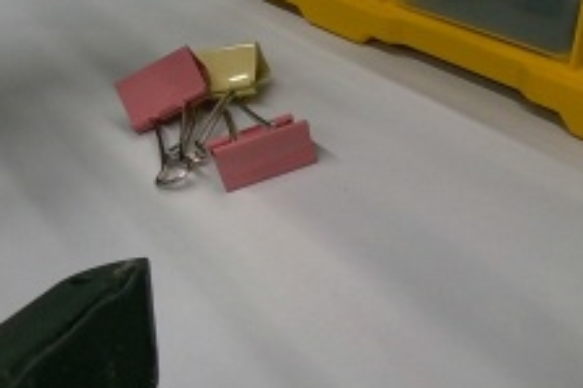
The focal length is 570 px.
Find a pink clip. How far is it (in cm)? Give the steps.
Position in the image: (269, 149)
Endpoints: (217, 168), (307, 135)
Apparent span = sqrt((307 - 217)^2 + (168 - 135)^2) = 96 px
True span ≈ 4.1 cm
Depth = focal length * true span / apparent span = 570 * 4.1 / 96 = 24.3 cm
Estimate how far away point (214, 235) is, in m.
0.224
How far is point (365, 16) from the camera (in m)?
0.317
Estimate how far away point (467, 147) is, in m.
0.254
